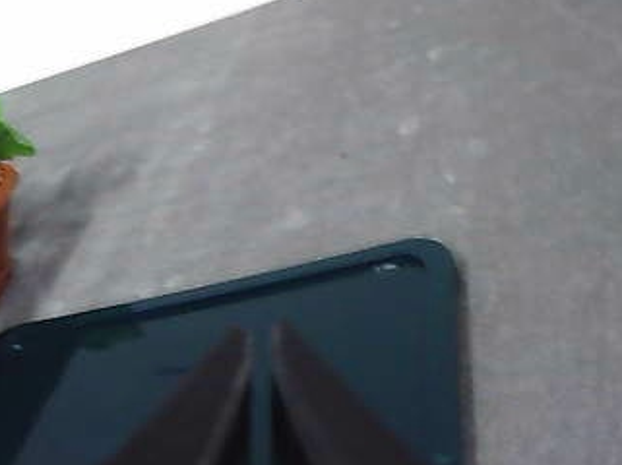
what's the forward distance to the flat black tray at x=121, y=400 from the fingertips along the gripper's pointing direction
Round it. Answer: 0.23 metres
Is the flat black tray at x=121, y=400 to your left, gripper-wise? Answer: Yes
